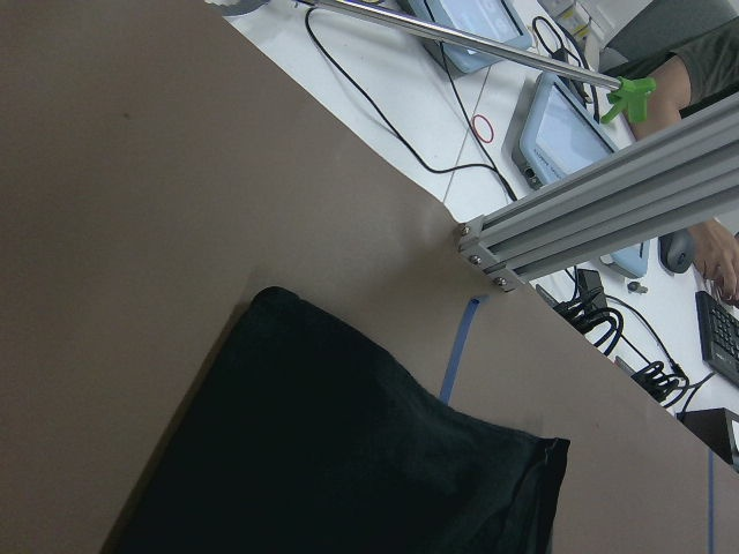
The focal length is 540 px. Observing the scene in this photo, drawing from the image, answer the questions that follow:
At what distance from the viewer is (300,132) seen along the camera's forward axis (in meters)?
0.39

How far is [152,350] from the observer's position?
0.29 metres

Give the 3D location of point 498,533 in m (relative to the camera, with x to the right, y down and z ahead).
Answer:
(0.094, 0.187, 0.396)

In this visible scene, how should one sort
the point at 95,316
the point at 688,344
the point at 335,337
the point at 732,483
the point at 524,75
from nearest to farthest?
the point at 95,316, the point at 335,337, the point at 732,483, the point at 524,75, the point at 688,344

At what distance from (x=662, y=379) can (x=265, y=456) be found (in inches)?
23.25

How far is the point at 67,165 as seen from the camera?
11.35 inches

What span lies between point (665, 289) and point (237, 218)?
832mm

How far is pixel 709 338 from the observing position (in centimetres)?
94.5

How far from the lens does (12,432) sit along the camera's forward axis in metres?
0.24

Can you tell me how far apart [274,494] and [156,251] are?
0.502 ft

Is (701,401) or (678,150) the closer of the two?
(678,150)

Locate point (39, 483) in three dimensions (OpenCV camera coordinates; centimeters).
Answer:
(-14.9, 9.2, 24.2)

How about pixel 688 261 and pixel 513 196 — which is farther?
pixel 688 261

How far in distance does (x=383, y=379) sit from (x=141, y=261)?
0.17 meters

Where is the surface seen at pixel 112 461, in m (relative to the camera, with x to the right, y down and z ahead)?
(-0.126, 0.089, 0.262)

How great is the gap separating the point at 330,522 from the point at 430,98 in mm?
525

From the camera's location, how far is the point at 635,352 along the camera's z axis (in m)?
0.79

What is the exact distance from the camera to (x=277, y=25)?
21.73 inches

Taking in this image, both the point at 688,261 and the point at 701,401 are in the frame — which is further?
the point at 688,261

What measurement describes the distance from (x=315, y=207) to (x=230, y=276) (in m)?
0.09

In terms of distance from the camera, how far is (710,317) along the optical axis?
3.194 feet

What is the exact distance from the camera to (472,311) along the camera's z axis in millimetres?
452

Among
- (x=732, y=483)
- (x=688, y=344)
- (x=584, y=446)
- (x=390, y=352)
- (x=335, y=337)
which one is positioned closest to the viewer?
(x=335, y=337)
